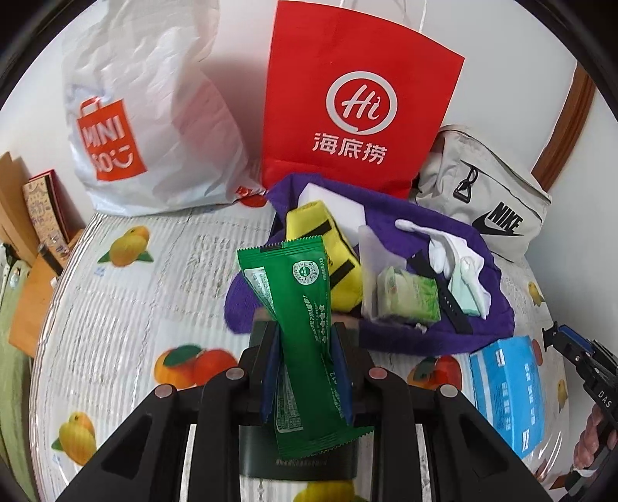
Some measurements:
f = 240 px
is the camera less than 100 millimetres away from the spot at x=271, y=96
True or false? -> false
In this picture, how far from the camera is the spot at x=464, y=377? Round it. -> The camera is 22 centimetres from the spot at x=464, y=377.
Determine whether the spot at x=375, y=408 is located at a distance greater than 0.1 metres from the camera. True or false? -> false
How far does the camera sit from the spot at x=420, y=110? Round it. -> Estimated at 22 centimetres.
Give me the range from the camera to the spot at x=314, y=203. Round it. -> 23 centimetres or so.
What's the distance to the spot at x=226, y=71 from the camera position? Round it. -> About 26 centimetres from the camera.
